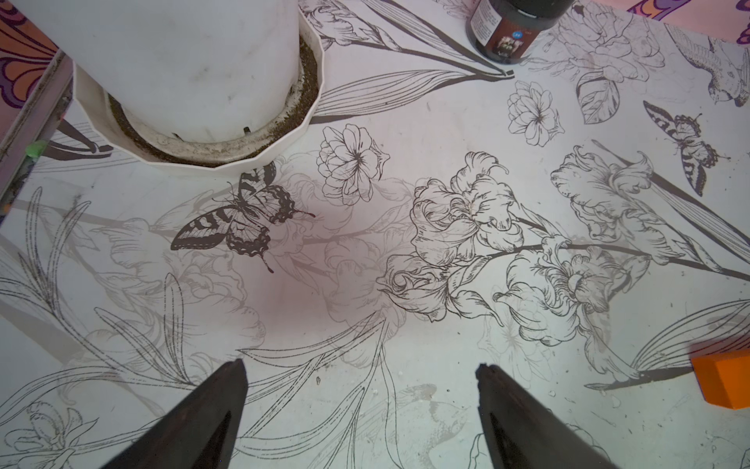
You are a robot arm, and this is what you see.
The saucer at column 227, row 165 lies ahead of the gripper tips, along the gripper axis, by 11 centimetres.
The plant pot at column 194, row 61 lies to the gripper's left.
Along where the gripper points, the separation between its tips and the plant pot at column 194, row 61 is 9 centimetres.
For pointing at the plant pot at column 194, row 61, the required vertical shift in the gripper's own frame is up.
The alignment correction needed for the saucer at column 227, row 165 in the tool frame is 9 centimetres left and 4 centimetres up.
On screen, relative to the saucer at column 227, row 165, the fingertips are lower.
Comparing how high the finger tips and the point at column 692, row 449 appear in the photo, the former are higher.
